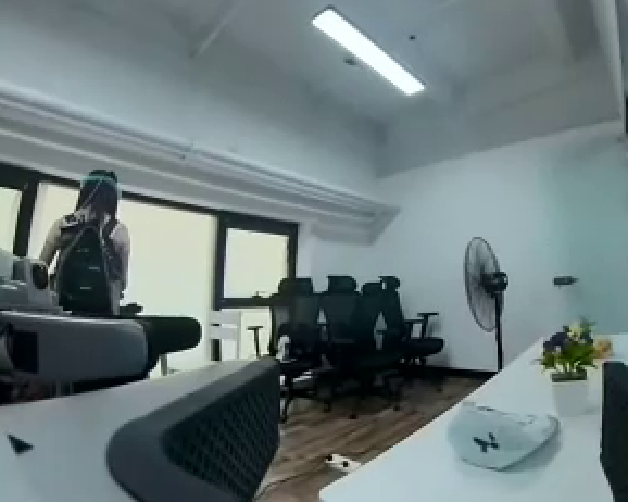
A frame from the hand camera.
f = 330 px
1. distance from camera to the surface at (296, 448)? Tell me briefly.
The scene depth at the surface at (296, 448) is 7.0 ft.
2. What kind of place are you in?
It looks like an office room with a wood-look floor.
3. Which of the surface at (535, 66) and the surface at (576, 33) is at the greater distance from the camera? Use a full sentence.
Out of the surface at (535, 66) and the surface at (576, 33), the one further from the camera is the surface at (535, 66).
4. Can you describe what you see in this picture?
A person wearing a dark backpack stands near bright windows in an office with several black chairs, a standing fan, and white tables, one of which holds a potted plant and a pale pouch-like item.
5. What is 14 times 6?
It's 84.
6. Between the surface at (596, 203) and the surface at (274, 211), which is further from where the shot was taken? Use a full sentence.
Between the surface at (274, 211) and the surface at (596, 203), the object deeper in the scene is the surface at (274, 211).
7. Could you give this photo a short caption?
A person with a backpack by the windows of an office.
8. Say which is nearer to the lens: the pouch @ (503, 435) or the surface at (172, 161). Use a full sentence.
Of the surface at (172, 161) and the pouch @ (503, 435), the one nearer the lens is the pouch @ (503, 435).
